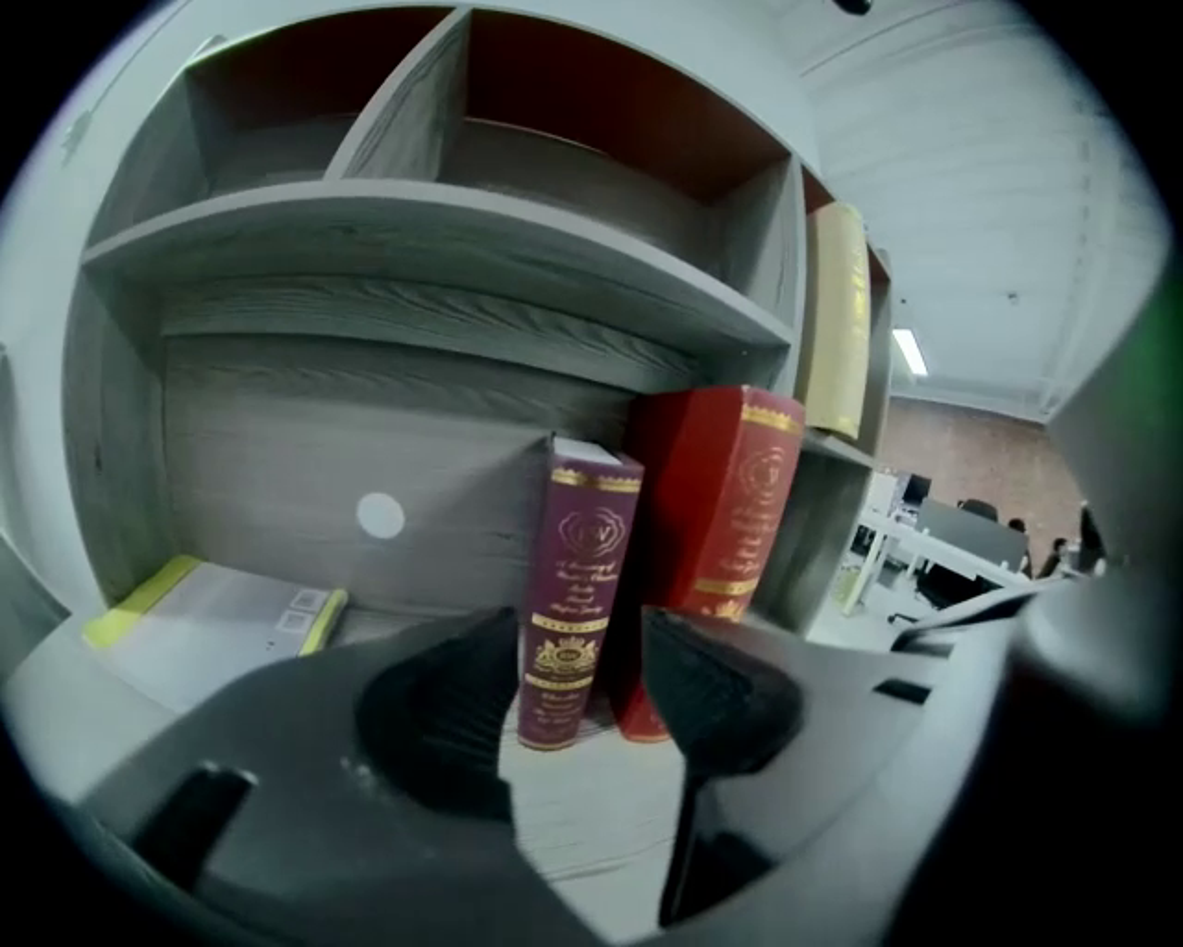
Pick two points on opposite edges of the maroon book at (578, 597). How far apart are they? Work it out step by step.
Actual span ≈ 4.3 cm
Opposite edges: (528, 589), (612, 603)
Apparent span = √((612 - 528)² + (603 - 589)²) = 85 px
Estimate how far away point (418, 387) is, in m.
0.221
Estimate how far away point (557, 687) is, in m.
0.141
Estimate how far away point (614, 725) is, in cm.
19.2
